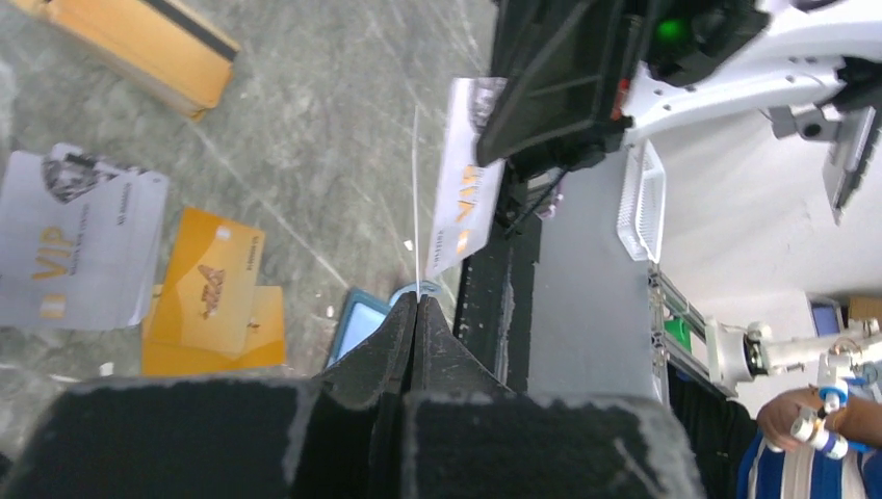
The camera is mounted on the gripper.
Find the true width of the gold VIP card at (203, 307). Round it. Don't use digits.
Five centimetres
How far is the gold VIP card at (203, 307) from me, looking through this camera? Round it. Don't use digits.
Twenty-eight centimetres
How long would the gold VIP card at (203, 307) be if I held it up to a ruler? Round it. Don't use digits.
Eight centimetres
